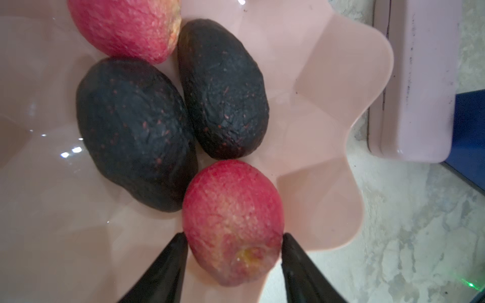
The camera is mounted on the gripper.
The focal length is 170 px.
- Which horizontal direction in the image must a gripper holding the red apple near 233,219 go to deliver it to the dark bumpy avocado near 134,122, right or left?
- left
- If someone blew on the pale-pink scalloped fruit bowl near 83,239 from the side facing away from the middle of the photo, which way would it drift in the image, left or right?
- right
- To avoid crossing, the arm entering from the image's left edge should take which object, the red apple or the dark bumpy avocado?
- the dark bumpy avocado
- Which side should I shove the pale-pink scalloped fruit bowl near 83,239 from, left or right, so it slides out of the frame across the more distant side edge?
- left
